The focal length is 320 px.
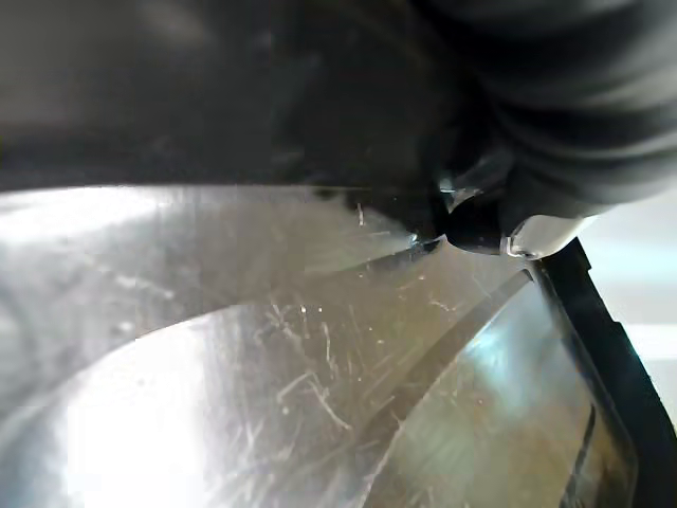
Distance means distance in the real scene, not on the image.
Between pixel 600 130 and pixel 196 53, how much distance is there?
0.076 meters

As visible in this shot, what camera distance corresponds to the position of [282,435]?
79 mm

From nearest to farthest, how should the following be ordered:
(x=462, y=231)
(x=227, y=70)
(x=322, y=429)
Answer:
(x=227, y=70)
(x=322, y=429)
(x=462, y=231)

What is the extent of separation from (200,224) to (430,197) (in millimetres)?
89

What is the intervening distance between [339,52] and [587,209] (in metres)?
0.067

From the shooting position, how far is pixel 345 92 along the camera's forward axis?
7.7cm

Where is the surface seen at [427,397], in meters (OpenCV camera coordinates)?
(0.030, 0.050, 0.120)

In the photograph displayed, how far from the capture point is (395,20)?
0.062 metres

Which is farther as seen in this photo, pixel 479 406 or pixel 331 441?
pixel 479 406

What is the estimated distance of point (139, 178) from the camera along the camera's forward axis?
0.070 m

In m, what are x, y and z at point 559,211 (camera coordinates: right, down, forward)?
(0.053, -0.013, 0.080)

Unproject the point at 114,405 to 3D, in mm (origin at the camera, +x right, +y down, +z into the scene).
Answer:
(-42, 26, 59)

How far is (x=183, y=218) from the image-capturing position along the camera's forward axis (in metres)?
0.076

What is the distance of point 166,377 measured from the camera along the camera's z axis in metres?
0.065

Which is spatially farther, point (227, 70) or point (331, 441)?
point (331, 441)

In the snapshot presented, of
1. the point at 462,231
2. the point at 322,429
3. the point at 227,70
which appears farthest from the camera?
the point at 462,231

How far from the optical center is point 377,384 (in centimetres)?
10.6

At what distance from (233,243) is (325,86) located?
4.4 centimetres

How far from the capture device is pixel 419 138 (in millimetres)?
98

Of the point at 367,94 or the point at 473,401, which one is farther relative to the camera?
the point at 473,401

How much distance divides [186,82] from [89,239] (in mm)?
35

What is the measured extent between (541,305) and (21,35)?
0.762 feet

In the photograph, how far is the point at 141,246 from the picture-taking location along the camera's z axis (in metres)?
0.068
